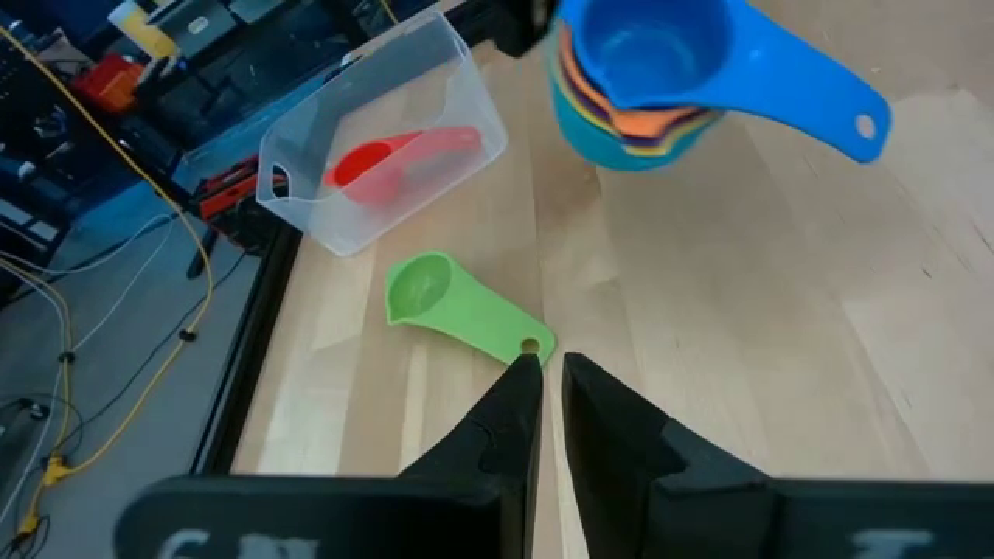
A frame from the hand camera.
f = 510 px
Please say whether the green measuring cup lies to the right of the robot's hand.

no

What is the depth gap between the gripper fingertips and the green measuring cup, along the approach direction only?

18.3 centimeters

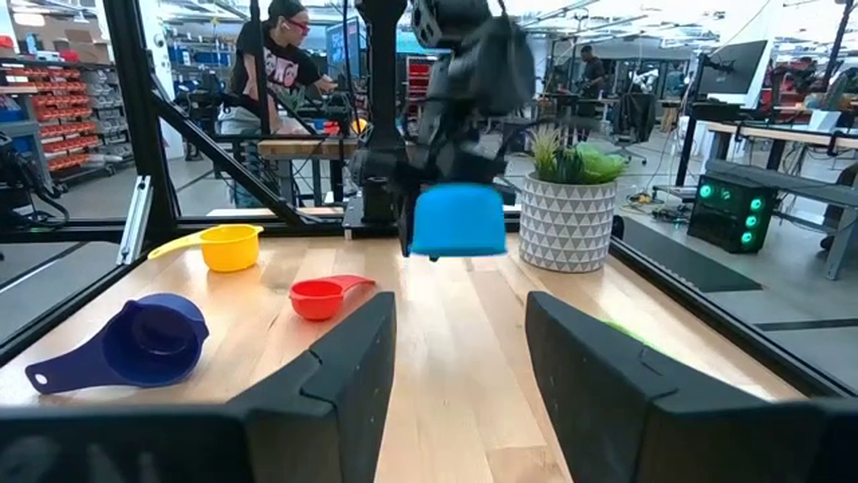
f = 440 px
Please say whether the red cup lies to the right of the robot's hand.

no

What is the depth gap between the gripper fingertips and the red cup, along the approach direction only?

35.1 centimeters

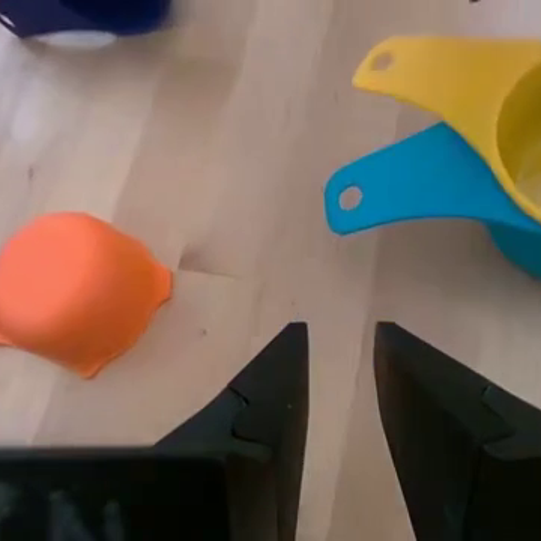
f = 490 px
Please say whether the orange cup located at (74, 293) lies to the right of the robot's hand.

no

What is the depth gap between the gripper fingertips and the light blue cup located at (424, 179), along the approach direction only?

7.6 centimeters

